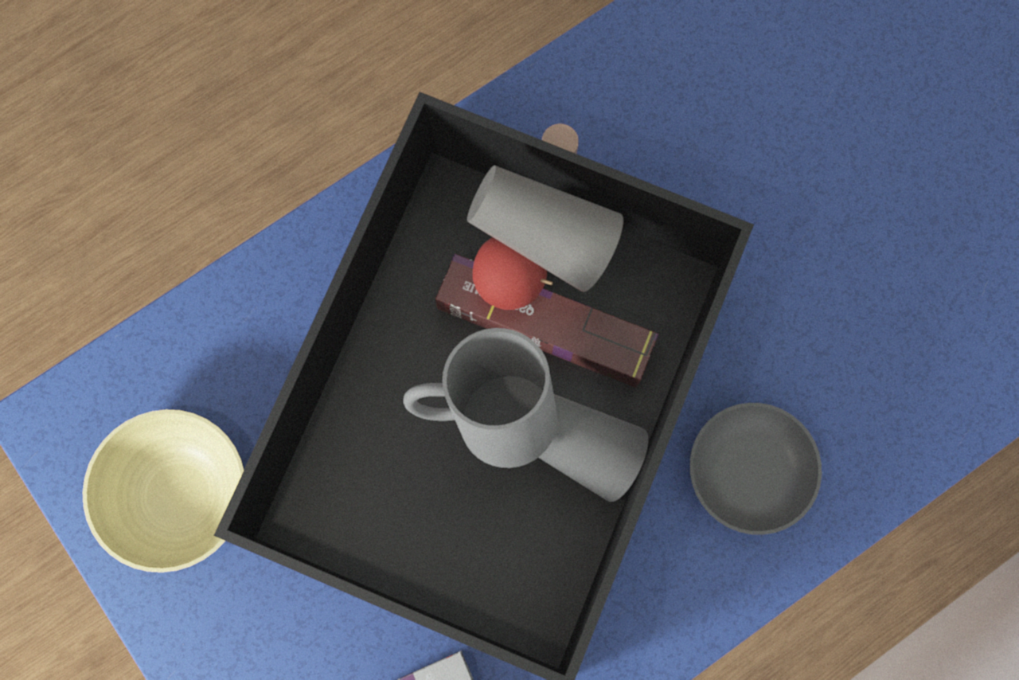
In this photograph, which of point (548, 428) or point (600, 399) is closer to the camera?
point (548, 428)

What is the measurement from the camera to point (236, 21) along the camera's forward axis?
1935 mm

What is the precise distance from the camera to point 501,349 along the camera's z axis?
0.97 m

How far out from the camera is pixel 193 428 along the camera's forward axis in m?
1.08

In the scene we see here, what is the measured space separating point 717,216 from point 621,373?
15.9 cm

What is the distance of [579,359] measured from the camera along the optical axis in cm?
109.3

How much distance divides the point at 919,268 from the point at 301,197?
1018mm

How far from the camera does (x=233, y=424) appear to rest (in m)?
1.11

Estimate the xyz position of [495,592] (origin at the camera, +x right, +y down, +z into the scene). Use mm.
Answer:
(-12, 218, 1075)

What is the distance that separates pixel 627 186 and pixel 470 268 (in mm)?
159

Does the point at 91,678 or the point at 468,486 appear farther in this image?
the point at 91,678

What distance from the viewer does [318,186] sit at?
1880 millimetres

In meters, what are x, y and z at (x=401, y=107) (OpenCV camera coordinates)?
(-0.165, -0.355, 1.907)

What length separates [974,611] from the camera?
1631mm

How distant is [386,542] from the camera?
108.4 centimetres

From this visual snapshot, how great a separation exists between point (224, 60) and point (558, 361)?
3.413 feet
